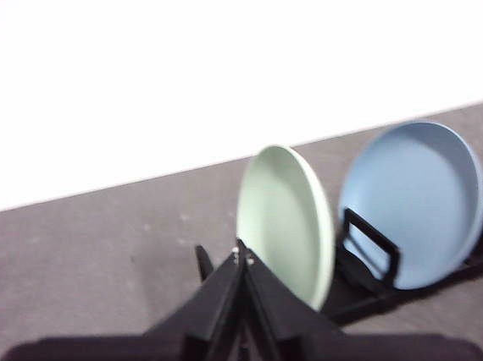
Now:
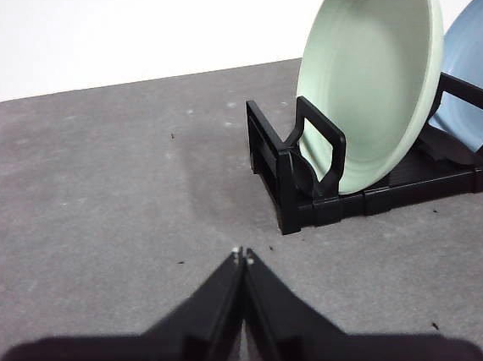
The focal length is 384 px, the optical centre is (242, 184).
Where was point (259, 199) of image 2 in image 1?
hidden
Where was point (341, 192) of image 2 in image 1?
hidden
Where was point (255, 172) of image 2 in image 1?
hidden
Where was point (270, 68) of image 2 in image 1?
[218, 170]
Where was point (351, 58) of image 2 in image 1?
[276, 209]
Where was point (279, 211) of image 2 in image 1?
hidden
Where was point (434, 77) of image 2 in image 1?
[328, 260]
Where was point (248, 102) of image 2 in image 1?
[197, 247]
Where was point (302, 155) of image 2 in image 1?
hidden
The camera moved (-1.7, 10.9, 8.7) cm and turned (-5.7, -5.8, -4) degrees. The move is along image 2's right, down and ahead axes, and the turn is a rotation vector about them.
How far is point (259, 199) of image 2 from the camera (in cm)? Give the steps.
Same point in image 1: hidden, so can't triangulate
Depth by eye ≈ 37.0 cm
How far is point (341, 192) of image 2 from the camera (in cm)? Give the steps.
Same point in image 1: hidden, so can't triangulate
Depth by eye ≈ 32.2 cm
